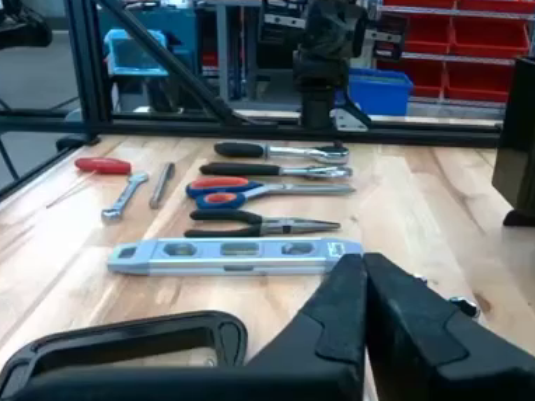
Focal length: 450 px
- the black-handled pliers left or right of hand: Left.
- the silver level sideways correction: Left 10.0 cm.
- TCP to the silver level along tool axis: 25.9 cm.
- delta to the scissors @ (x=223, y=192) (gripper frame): Left 12.2 cm, down 13.0 cm and forward 40.1 cm.
